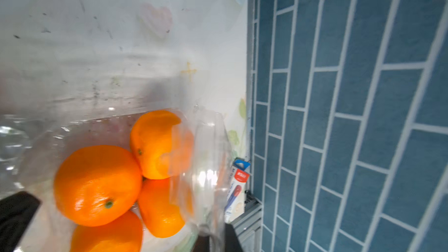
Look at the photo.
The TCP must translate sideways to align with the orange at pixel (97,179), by 0.11 m to the left.
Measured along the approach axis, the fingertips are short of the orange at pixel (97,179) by 0.06 m.
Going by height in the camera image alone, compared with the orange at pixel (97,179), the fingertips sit lower.
